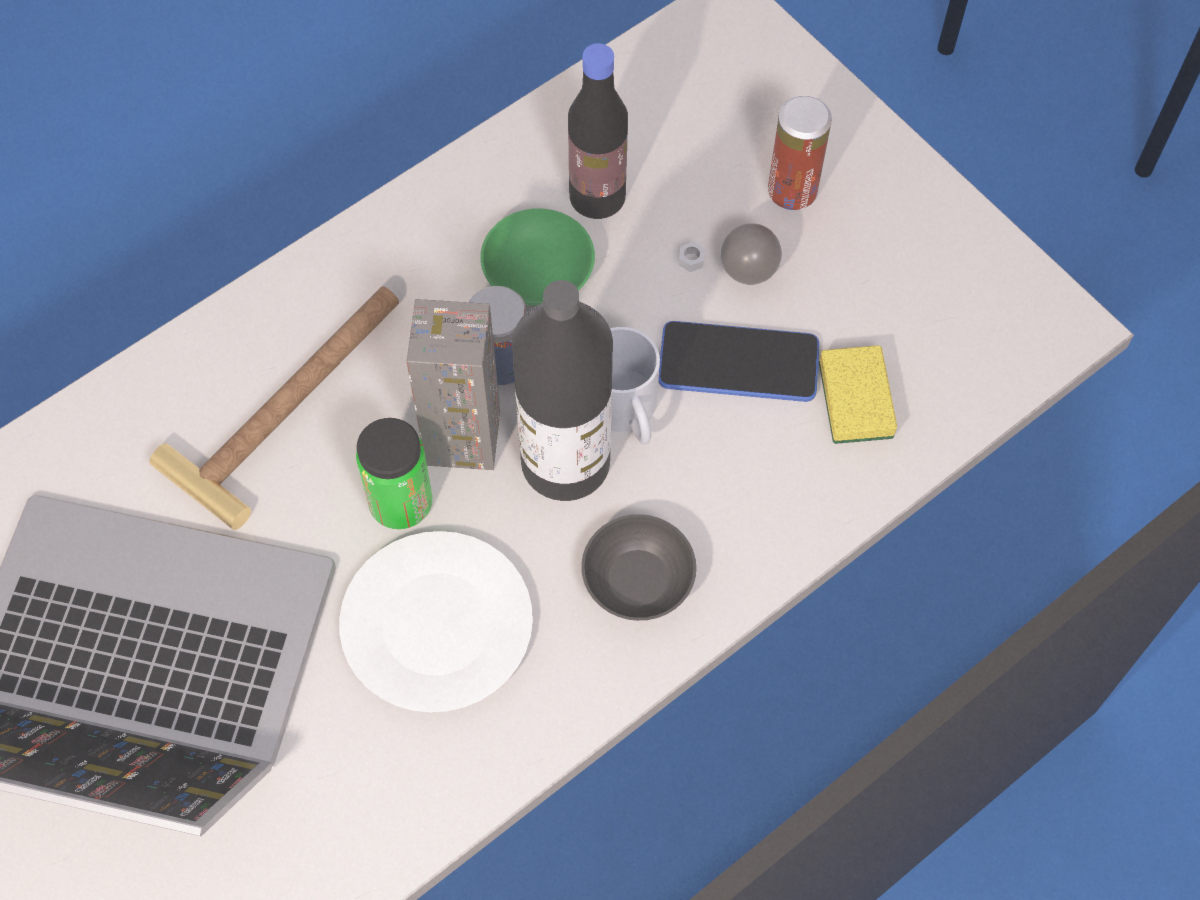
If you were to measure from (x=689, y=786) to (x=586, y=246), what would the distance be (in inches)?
34.25

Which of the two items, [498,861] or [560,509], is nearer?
[560,509]

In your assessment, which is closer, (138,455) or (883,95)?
(138,455)

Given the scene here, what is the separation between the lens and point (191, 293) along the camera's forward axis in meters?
2.753

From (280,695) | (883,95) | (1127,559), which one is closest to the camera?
(1127,559)

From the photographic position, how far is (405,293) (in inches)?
73.28

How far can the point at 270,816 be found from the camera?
1.617m

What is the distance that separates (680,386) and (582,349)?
11.41 inches

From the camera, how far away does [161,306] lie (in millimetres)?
2742

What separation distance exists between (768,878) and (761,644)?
41.39 inches

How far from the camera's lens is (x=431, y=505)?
1.746 m

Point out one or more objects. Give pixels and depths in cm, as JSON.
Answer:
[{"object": "bottle", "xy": [563, 394], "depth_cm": 156.1}, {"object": "can", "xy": [799, 152], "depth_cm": 181.3}]

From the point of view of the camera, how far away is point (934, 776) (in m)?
1.715

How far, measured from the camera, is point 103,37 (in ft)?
9.748

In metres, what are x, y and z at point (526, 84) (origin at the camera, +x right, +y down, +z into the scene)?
(-0.119, -0.594, 2.933)

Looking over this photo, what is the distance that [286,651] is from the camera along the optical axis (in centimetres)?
167.4

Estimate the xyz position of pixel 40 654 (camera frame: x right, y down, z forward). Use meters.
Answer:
(-0.518, 0.189, 1.670)

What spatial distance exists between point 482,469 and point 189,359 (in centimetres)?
32.4
